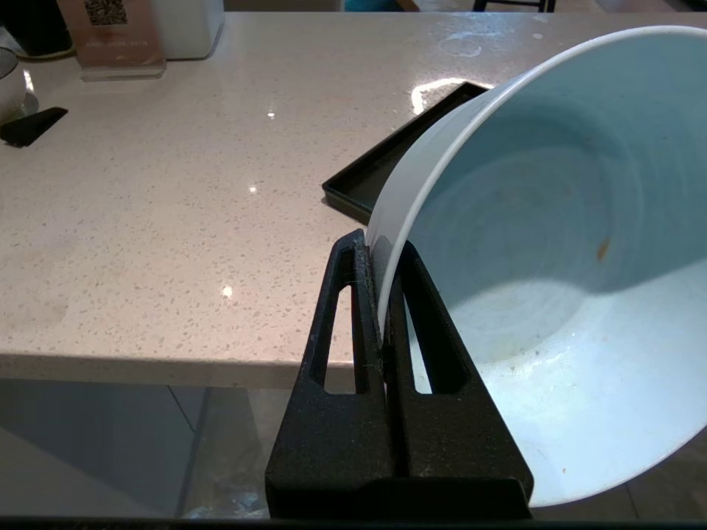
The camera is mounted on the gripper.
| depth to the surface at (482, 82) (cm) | 58.8 |
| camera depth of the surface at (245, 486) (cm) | 104.2 |
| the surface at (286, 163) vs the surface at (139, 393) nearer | surface at (286, 163) |
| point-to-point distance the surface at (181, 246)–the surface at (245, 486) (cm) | 83.0 |
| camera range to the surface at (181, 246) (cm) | 39.0 |
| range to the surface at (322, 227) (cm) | 41.0 |
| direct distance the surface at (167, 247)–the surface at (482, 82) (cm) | 41.7 |
